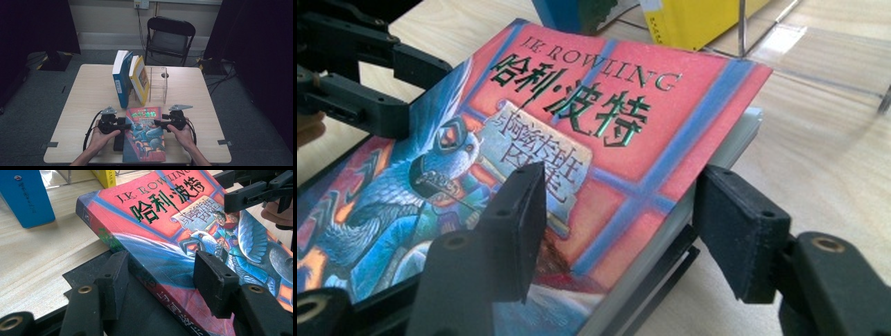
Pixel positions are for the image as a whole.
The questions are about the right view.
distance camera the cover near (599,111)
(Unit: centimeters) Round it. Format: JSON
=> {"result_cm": 12}
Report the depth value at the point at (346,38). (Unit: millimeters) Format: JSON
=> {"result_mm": 186}
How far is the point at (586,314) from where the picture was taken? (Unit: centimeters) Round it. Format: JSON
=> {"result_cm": 10}
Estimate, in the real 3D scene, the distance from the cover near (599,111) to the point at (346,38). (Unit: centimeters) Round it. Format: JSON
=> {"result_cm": 18}
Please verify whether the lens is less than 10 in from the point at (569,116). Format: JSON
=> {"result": true}
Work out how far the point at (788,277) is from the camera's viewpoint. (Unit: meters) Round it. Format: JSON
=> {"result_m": 0.07}
